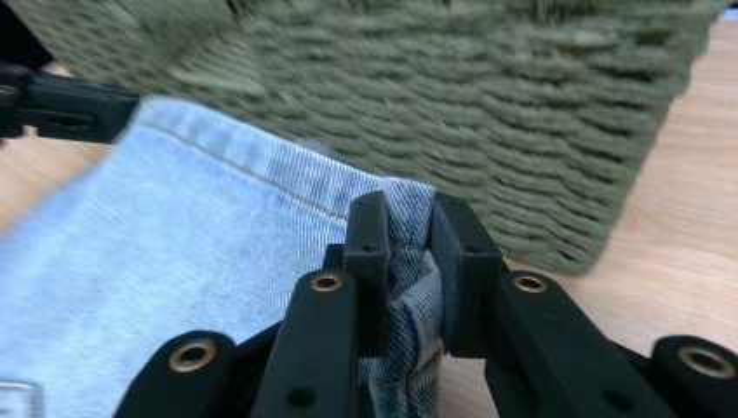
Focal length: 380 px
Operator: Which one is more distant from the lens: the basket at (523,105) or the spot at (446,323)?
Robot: the basket at (523,105)
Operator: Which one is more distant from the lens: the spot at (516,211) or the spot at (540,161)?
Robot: the spot at (516,211)
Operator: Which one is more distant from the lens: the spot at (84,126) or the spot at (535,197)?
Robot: the spot at (84,126)
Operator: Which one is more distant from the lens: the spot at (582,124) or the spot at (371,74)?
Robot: the spot at (371,74)
